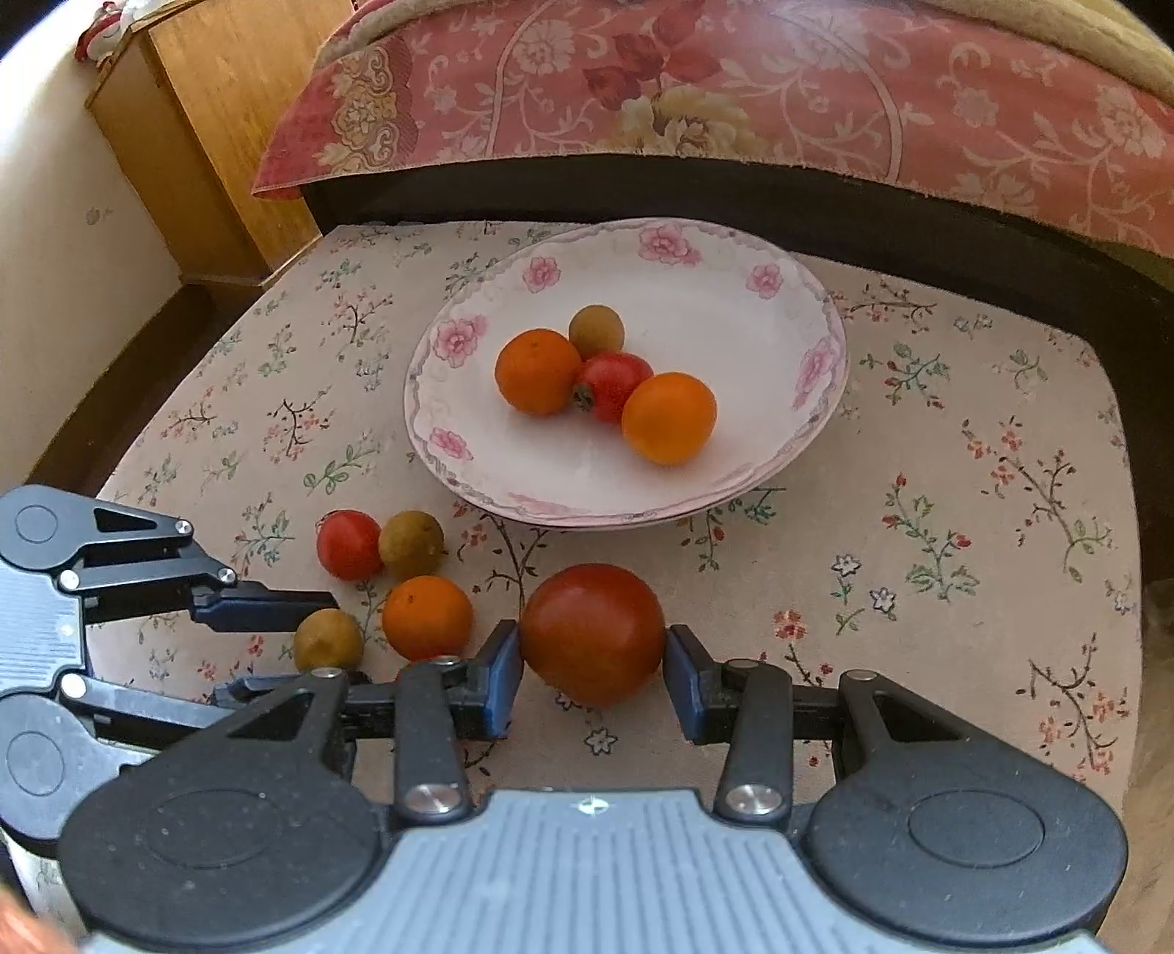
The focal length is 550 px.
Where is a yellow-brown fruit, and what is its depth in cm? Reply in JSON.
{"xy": [327, 639], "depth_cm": 17.3}
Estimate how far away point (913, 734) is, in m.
0.07
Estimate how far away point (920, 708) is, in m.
0.07
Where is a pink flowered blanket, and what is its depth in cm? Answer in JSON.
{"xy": [734, 89], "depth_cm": 21.3}
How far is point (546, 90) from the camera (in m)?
0.26
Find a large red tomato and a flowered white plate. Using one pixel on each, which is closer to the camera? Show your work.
Large red tomato: at (591, 633), depth: about 12.8 cm
Flowered white plate: at (793, 434), depth: about 17.0 cm
Comparison: 12.8 < 17.0
Closer: large red tomato
